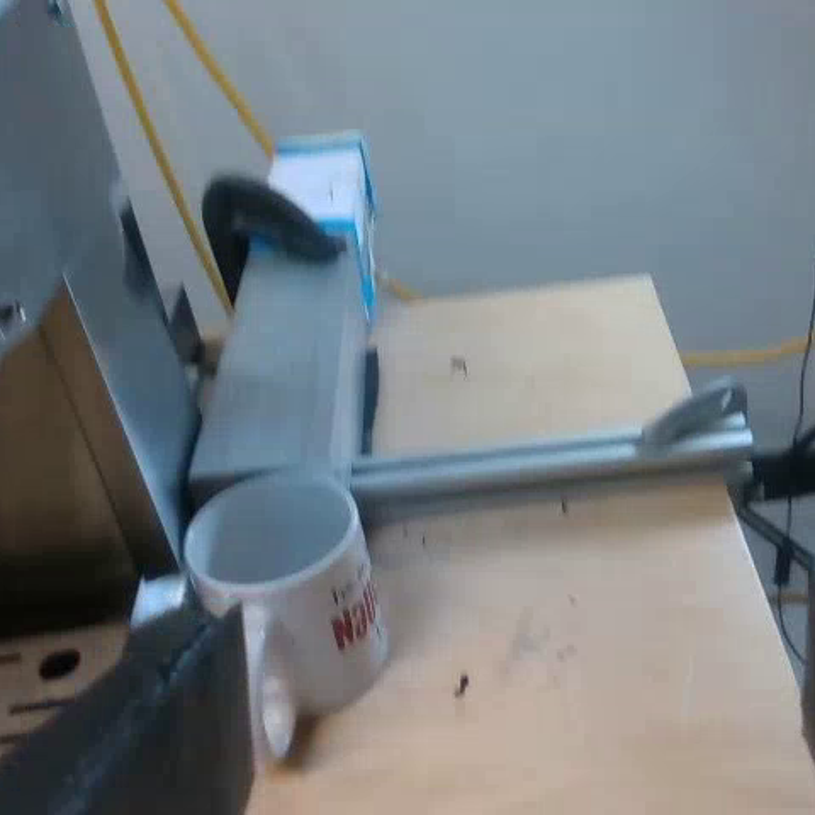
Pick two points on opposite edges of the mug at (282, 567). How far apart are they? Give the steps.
Actual size ≈ 11.9 cm
Edge pixels: (251, 480), (333, 708)
Size in the image = sqrt((333 - 251)^2 + (708 - 480)^2) = 242 px
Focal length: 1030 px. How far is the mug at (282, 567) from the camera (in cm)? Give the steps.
Distance = focal length * actual size / size in the image = 1030 * 11.9 / 242 = 50.6 cm
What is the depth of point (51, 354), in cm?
45.2
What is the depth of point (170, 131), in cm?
138.2
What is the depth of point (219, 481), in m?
0.55
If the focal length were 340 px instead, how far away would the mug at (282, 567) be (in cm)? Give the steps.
Distance = focal length * actual size / size in the image = 340 * 11.9 / 242 = 16.7 cm
